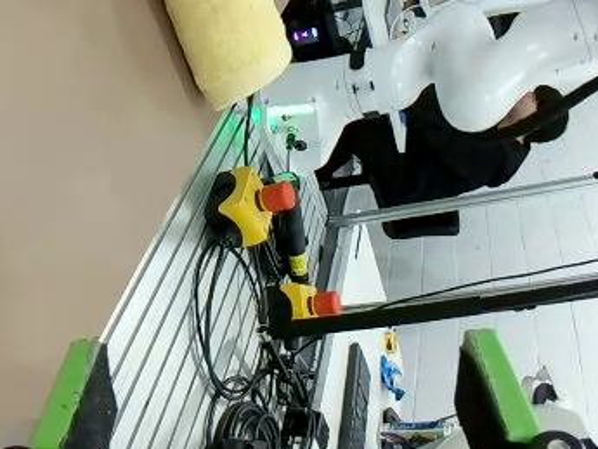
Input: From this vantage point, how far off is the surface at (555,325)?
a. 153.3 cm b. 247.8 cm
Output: b
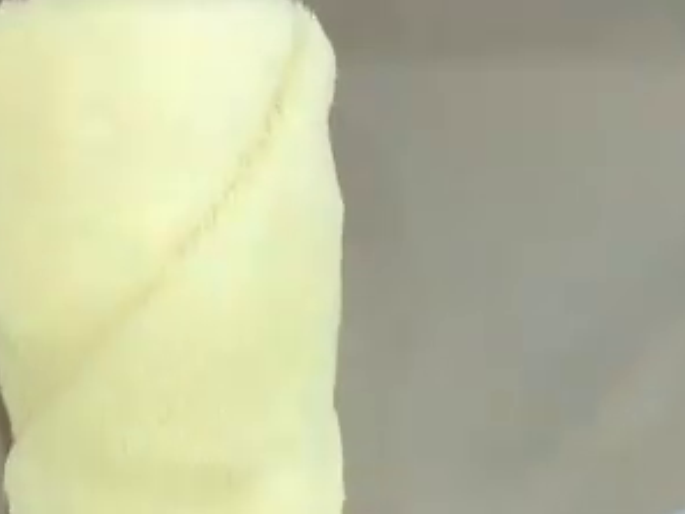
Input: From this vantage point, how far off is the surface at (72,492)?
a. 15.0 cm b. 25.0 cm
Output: a
